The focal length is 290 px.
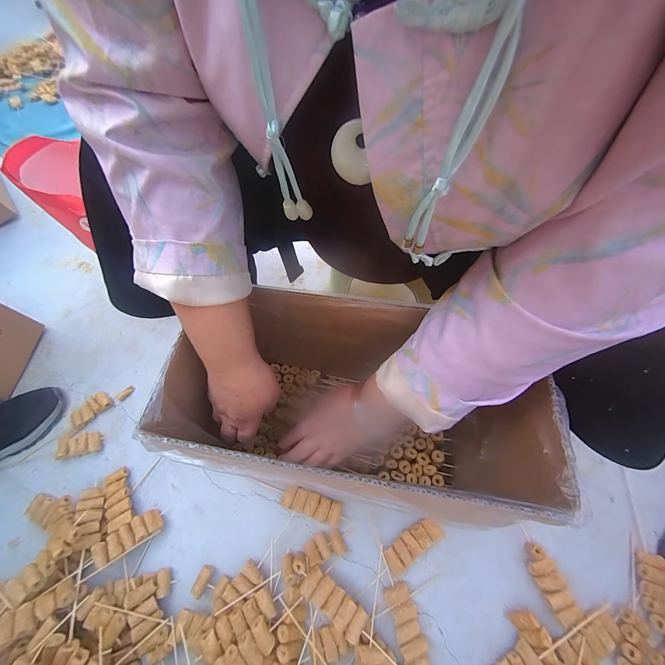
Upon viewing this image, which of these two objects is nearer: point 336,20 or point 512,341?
point 336,20

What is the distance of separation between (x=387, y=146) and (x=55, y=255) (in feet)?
3.582

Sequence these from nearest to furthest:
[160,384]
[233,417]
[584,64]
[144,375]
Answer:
[584,64] < [160,384] < [233,417] < [144,375]

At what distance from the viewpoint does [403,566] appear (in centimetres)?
45.8

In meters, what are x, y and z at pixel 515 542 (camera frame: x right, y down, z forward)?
(0.306, 0.352, 0.479)

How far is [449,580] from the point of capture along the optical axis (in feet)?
1.520

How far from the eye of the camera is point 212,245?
0.239 m

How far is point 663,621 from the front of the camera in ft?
1.363

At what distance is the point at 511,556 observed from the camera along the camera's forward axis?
0.470m

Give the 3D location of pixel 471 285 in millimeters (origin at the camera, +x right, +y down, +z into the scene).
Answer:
(117, -39, 242)

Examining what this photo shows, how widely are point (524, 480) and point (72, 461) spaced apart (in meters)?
0.765

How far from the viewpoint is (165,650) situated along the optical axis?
410mm

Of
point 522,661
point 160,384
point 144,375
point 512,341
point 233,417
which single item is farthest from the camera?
point 144,375

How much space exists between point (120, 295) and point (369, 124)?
422 millimetres

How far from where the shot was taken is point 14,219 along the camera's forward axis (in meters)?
0.935

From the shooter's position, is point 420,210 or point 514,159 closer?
point 514,159

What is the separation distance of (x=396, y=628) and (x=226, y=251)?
0.574 m

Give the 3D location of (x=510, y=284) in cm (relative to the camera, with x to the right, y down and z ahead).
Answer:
(12.4, -3.3, 20.0)

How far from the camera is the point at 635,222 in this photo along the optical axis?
14.2 centimetres

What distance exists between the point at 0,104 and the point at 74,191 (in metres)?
1.389

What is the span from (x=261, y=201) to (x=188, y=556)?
22.93 inches

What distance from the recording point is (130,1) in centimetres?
15.4

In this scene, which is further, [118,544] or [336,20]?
[118,544]
